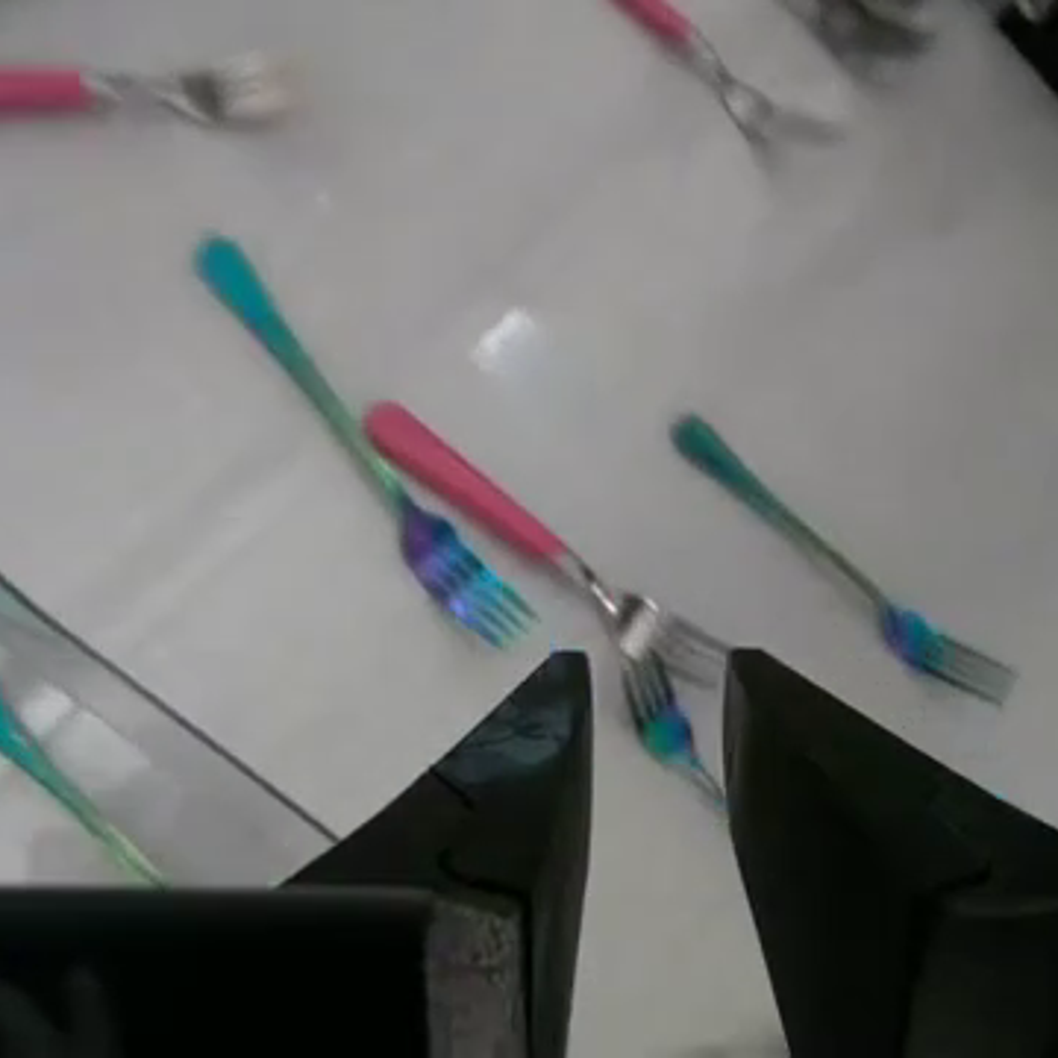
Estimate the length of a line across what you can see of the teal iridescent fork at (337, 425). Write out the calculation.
Actual size ≈ 20.0 cm
Edges: (197, 251), (510, 640)
Size in pixels = √((510 − 197)² + (640 − 251)²) = 499 px
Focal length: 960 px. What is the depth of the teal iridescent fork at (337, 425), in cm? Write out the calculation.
Depth = focal length × actual size / size in pixels = 960 × 20.0 / 499 = 38.5 cm
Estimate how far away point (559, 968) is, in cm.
7.9
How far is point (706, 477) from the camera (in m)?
0.45
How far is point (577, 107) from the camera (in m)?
0.48
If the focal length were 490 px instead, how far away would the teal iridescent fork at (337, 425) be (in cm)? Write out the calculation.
Depth = focal length × actual size / size in pixels = 490 × 20.0 / 499 = 19.6 cm
